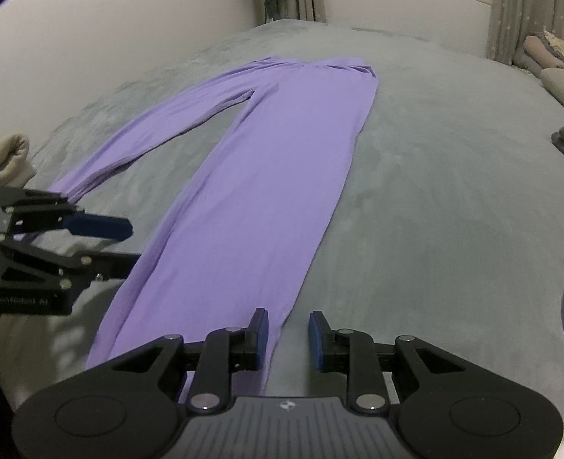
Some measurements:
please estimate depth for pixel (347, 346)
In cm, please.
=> around 9.3 centimetres
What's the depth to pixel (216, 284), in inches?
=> around 7.1 inches
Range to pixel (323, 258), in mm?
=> around 195 millimetres
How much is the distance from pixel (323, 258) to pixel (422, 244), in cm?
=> around 7.9 centimetres
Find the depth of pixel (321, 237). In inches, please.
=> around 8.0 inches
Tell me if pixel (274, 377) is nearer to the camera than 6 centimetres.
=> no
